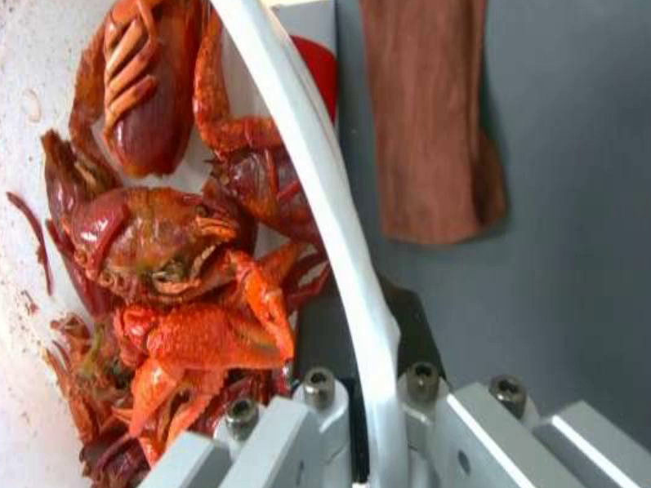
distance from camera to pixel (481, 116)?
roughly 0.347 m
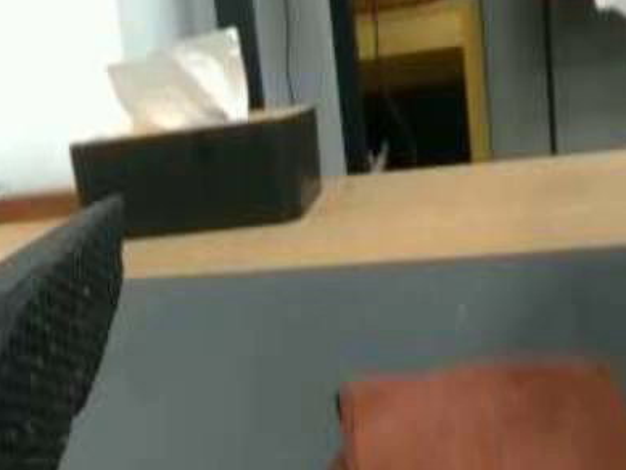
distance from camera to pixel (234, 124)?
roughly 0.759 m
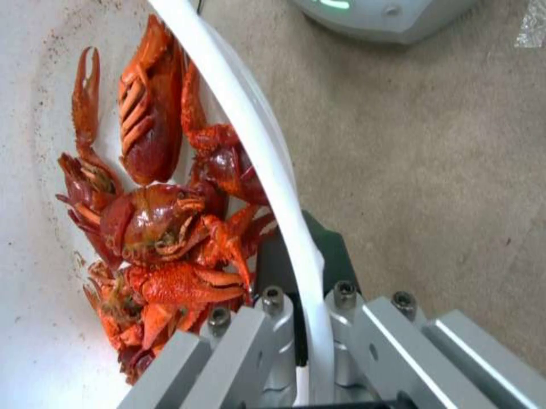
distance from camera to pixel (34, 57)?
roughly 0.165 m
